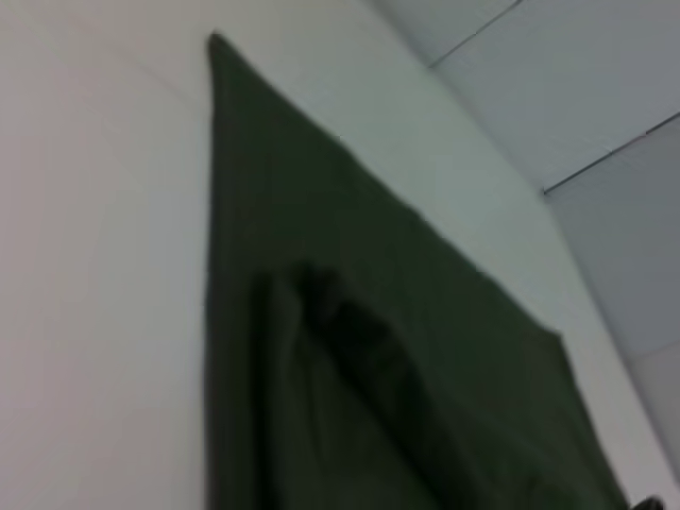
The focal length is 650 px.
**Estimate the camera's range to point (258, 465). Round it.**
Roughly 25 cm

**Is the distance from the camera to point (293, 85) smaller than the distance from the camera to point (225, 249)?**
No

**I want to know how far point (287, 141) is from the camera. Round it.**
Roughly 44 cm

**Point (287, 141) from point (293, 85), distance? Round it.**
Roughly 9 cm

